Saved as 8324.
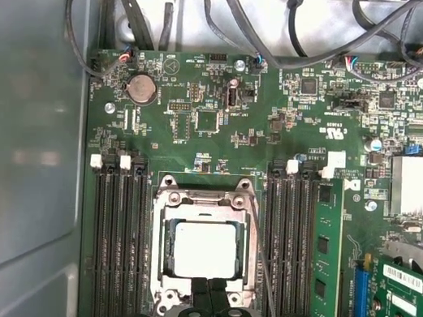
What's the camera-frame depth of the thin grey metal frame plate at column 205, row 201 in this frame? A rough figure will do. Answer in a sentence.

The thin grey metal frame plate at column 205, row 201 lies at roughly 23cm from the camera.

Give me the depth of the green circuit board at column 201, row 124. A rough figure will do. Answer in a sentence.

Relative to the camera, the green circuit board at column 201, row 124 sits at a depth of 24cm.

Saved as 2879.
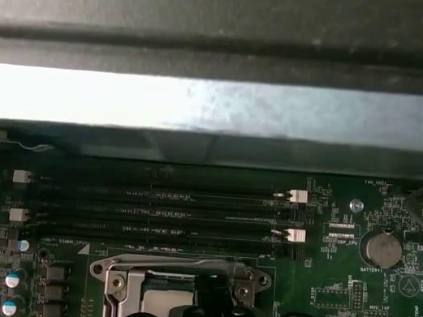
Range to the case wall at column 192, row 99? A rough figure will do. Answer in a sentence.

In this image, the depth of the case wall at column 192, row 99 is roughly 4cm.

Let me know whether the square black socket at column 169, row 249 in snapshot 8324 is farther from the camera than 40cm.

Nope

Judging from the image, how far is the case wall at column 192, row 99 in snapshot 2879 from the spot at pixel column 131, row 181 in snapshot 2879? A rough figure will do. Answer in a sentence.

The segment joining the case wall at column 192, row 99 in snapshot 2879 and the spot at pixel column 131, row 181 in snapshot 2879 has a length of 15cm.

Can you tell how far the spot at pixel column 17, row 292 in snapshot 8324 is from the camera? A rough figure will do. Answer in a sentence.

The camera is separated from the spot at pixel column 17, row 292 in snapshot 8324 by 15cm.

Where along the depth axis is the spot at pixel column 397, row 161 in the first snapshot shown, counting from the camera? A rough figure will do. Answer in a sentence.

The camera is separated from the spot at pixel column 397, row 161 in the first snapshot shown by 24cm.

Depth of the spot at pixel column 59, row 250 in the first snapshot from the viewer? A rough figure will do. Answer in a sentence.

The spot at pixel column 59, row 250 in the first snapshot has a depth from the camera of 20cm.

